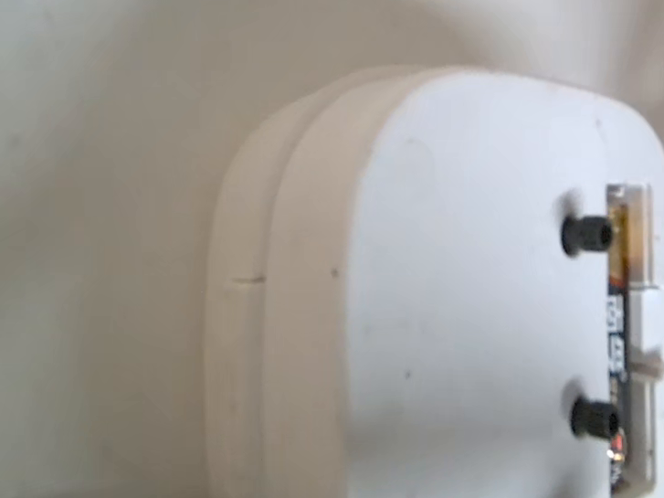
Question: From the camera, how far is pixel x=452, y=376?
Answer: About 9.2 centimeters

Question: From the camera, how far is the black battery seen at x=620, y=325?
Answer: About 12.4 centimeters

Question: From the camera, how far is pixel x=393, y=407?
Answer: About 8.6 centimeters

Question: From the camera, how far is pixel x=321, y=317?
Answer: About 8.4 centimeters

Question: From the camera, how far is pixel x=215, y=439?
Answer: About 10.3 centimeters

